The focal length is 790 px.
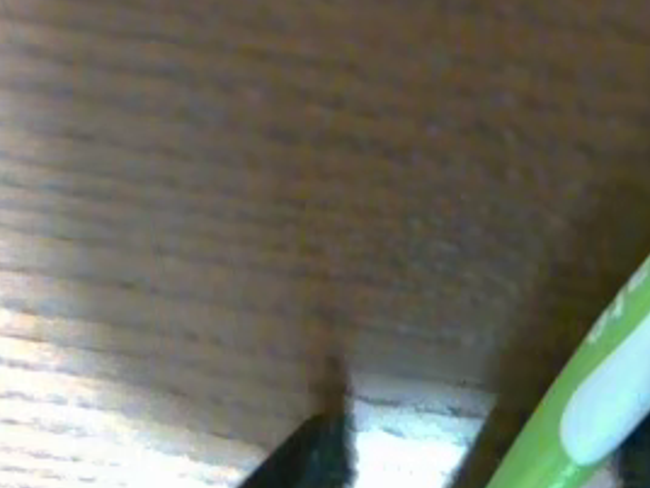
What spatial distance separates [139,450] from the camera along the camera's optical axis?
0.106m

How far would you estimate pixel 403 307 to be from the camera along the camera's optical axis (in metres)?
0.092

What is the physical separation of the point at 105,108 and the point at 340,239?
0.029 m

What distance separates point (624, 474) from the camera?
87 mm

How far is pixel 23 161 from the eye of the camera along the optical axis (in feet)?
0.302

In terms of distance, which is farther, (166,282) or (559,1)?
(166,282)

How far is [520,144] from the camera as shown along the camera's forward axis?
0.082m

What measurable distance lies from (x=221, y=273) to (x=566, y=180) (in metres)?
0.040

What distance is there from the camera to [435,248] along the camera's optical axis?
0.089m

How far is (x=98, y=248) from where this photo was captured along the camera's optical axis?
9.5 cm

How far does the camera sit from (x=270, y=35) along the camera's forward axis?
0.268 ft

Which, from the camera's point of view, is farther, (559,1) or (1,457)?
(1,457)

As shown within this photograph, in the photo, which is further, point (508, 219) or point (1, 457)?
point (1, 457)

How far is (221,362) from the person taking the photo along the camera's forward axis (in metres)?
0.099

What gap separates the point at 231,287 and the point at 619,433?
1.85 inches

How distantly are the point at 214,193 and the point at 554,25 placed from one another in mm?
41

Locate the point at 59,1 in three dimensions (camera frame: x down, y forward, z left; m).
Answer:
(-0.025, 0.084, 0.027)

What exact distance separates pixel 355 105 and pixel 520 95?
17mm

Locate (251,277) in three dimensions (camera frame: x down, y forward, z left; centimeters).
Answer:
(0.4, 9.4, 0.8)

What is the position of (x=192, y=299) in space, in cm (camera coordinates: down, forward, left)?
(0.6, 9.6, 1.5)

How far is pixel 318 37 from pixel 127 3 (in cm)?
2.0
